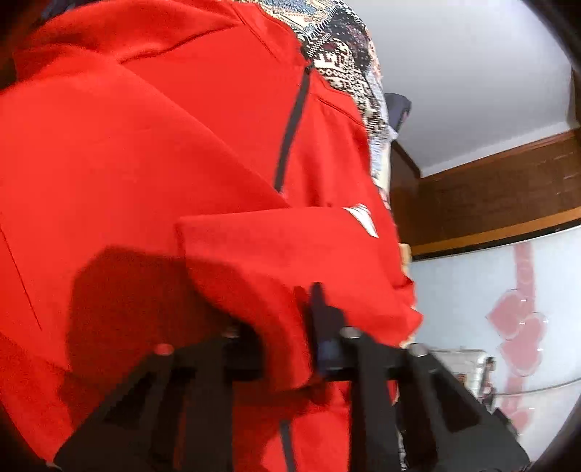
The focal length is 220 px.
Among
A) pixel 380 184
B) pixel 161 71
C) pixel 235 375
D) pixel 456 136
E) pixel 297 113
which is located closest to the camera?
pixel 235 375

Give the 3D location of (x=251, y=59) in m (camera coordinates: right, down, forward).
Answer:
(-0.034, -0.150, 0.146)

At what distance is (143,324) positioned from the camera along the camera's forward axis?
84 millimetres

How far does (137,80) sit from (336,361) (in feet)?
0.62

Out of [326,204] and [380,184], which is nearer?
[326,204]

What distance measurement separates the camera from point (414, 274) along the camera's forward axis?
42.25 inches

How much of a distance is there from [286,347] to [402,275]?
25.7 centimetres

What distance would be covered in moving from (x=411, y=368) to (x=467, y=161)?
7.134ft

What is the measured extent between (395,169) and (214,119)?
171.8cm

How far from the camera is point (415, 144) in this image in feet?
5.13

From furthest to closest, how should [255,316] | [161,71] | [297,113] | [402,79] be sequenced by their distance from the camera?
[402,79]
[297,113]
[161,71]
[255,316]

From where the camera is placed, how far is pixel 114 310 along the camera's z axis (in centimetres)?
7.6

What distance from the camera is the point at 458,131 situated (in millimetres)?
1254

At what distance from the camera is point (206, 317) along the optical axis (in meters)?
0.10

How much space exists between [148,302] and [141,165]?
0.226 ft

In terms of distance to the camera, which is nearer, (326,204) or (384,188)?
(326,204)

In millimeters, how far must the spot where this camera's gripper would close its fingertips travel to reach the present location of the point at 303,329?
41

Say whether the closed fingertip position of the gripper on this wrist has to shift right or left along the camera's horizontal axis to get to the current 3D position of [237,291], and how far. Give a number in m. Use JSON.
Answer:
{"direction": "left", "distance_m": 0.022}

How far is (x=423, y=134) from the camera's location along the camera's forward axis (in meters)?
1.43

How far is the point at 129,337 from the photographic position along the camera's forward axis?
0.256ft

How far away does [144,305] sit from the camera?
0.09 m

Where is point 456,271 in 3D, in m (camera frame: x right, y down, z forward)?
(0.822, 0.185, 0.868)

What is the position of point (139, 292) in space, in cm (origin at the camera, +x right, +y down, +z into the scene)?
(-7.2, 2.8, 8.6)

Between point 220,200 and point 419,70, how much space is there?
1538mm

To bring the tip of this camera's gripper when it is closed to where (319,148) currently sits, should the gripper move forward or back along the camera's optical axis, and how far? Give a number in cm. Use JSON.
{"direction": "forward", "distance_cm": 5.5}

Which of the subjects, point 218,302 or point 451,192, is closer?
point 218,302

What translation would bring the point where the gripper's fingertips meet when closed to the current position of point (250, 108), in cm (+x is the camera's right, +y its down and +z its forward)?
(-3.0, -13.0, 1.8)
